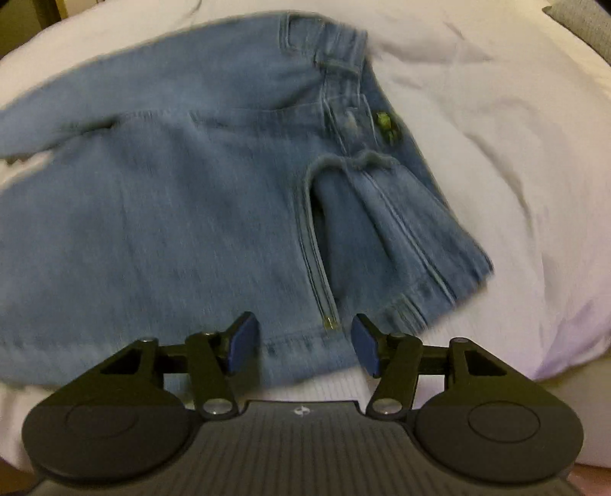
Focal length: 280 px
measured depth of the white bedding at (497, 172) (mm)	219
